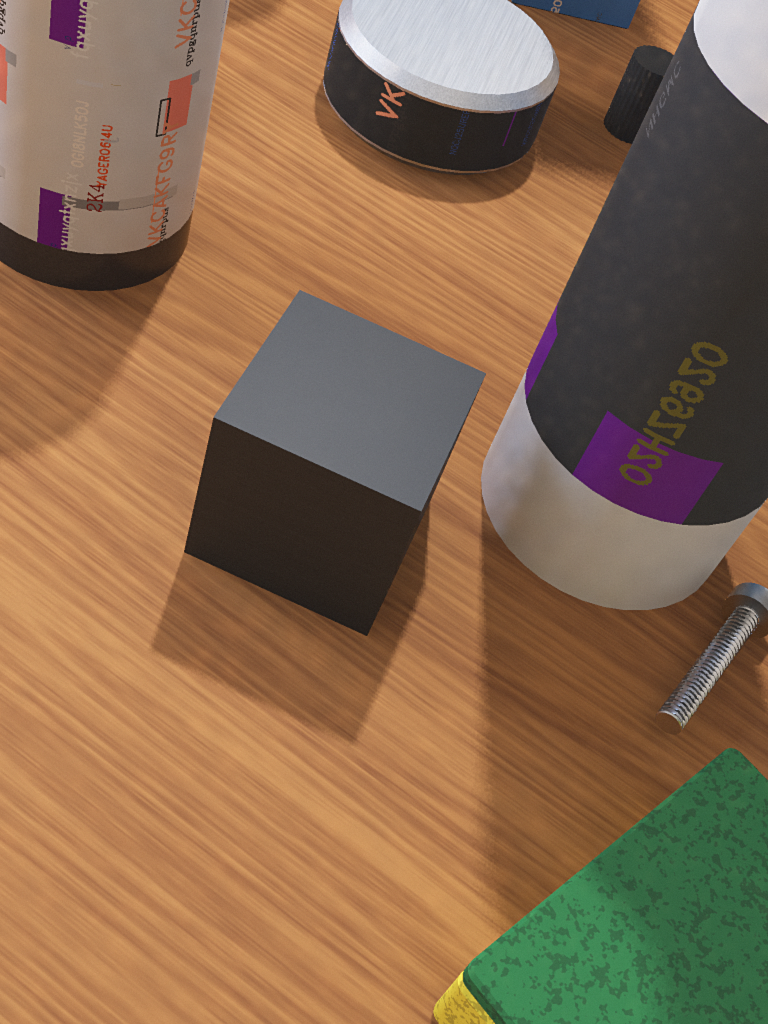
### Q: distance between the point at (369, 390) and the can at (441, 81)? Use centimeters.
17.9cm.

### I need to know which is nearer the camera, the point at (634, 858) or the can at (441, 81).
The point at (634, 858).

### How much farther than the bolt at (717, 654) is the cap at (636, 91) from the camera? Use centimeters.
15.5cm.

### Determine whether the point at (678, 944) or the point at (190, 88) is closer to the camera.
The point at (678, 944).

